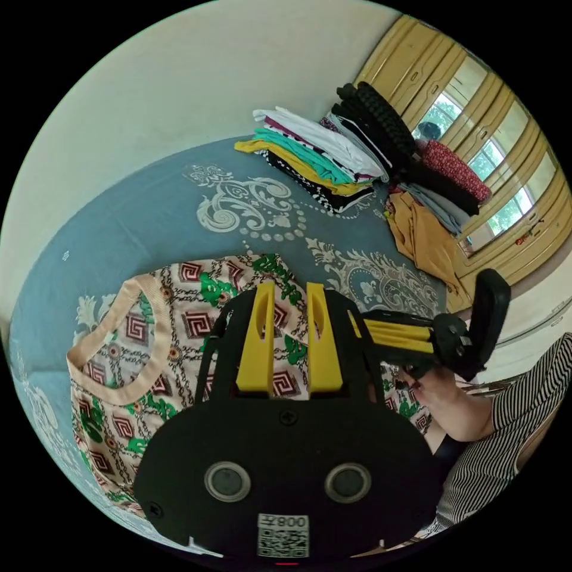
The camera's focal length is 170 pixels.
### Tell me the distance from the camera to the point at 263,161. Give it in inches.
19.0 in.

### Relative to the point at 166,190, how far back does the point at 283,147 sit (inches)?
It's 3.8 in farther away.

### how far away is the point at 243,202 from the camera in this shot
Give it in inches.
About 14.8 in.

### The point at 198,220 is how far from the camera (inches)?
Somewhere near 12.4 in.

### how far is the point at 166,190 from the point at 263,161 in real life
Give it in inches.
Roughly 13.5 in in a straight line.

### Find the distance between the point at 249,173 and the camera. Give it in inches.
Maybe 16.9 in.

